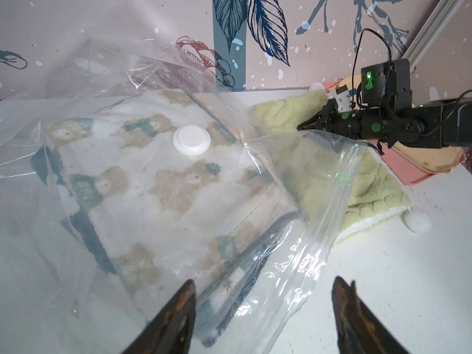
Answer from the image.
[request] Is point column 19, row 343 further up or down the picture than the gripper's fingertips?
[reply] down
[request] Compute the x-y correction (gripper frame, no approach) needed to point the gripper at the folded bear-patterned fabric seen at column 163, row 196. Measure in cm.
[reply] 12.3 centimetres to the left, 4.9 centimetres down
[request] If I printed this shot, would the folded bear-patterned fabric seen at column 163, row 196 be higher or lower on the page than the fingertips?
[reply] higher
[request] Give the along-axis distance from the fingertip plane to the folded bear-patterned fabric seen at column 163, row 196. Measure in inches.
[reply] 5.8 inches
